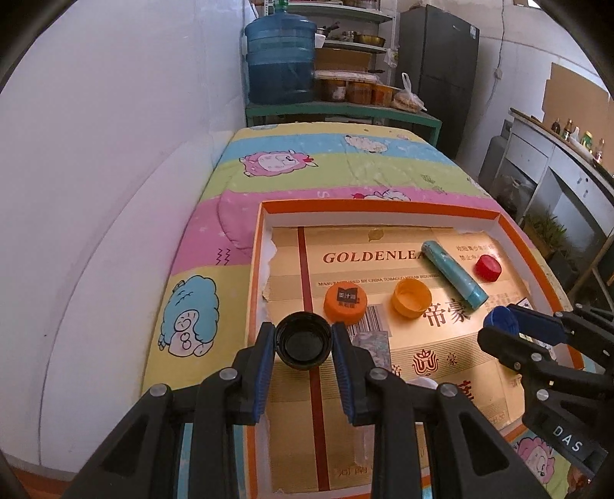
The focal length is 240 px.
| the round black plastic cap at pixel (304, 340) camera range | 12.4 cm |
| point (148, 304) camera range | 16.4 cm |
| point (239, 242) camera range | 22.1 cm |
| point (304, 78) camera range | 67.5 cm |
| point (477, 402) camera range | 11.5 cm |
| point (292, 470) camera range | 9.8 cm |
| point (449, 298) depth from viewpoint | 17.1 cm |
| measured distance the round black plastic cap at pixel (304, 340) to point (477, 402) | 13.9 cm |
